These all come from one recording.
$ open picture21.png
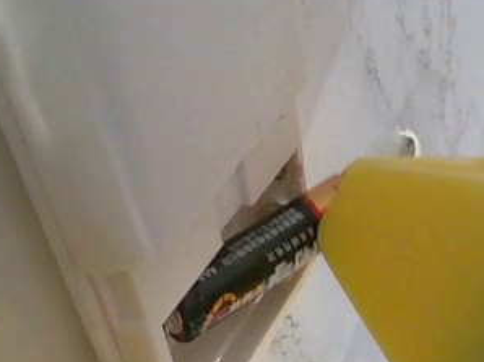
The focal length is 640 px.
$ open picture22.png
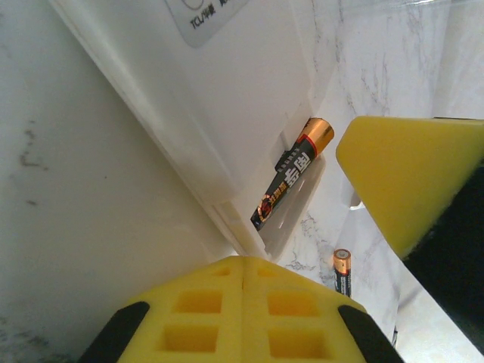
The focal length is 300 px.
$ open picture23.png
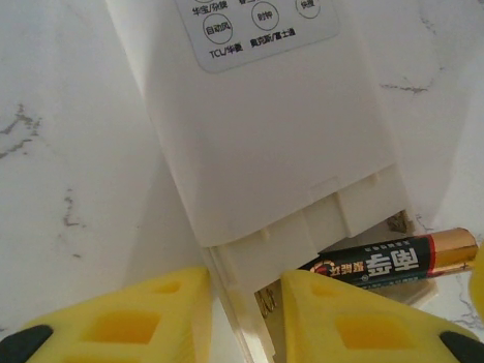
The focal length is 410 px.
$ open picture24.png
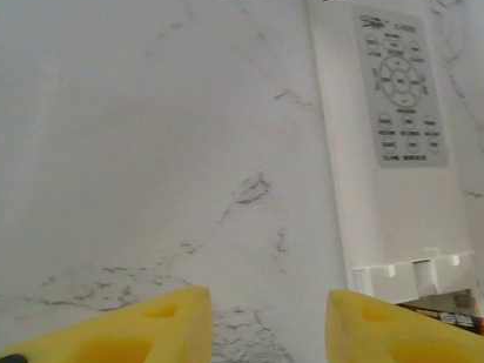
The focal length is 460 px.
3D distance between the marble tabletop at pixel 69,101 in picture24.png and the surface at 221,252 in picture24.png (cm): 6.3
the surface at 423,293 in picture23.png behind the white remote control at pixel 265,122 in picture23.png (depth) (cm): 2.4
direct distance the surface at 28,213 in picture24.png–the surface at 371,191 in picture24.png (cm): 10.2
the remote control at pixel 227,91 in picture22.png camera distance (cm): 6.1
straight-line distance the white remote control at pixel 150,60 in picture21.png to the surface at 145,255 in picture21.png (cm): 2.1
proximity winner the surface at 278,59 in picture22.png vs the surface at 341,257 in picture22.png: surface at 278,59 in picture22.png
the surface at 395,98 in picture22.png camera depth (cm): 27.7
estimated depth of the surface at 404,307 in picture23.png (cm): 7.2
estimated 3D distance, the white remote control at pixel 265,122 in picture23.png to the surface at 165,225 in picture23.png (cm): 3.3
